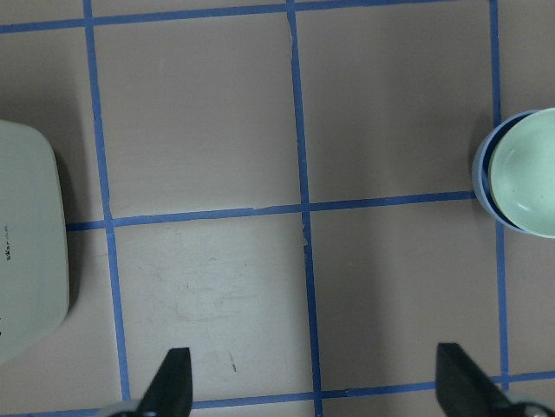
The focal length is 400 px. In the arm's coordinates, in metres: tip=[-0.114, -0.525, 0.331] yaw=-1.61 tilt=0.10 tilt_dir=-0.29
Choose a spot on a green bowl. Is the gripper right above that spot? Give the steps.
Green bowl: pixel (523, 158)
Spot straight below the gripper: (286, 251)
Gap right in the image: about 0.283 m
Gap up in the image: about 0.106 m
Image right, in the arm's axes = (cos(yaw), sin(yaw)) = (cos(-1.61), sin(-1.61)) = (-0.039, -0.999)
Image up, in the arm's axes = (-sin(yaw), cos(yaw)) = (0.999, -0.039)
Move = gap right * image right + gap up * image up = 0.283 * (-0.039, -0.999) + 0.106 * (0.999, -0.039) = (0.095, -0.287) m
New position = tip + move = (-0.114, -0.525) + (0.095, -0.287) = (-0.019, -0.812) m
Length of the move = sqrt(0.095^2 + (-0.287)^2) = 0.302 m
Lined up (within 0.02 m)? 0.302 >= 0.02, so no
